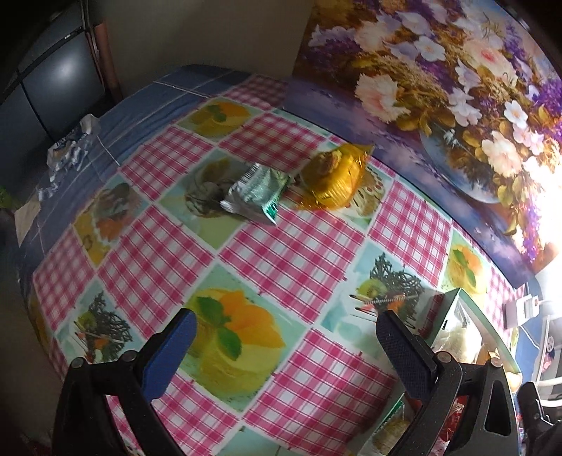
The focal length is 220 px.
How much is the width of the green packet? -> ~5.4 centimetres
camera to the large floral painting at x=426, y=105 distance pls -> ~20.1 centimetres
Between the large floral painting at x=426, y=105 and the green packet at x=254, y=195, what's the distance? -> ~26.7 centimetres
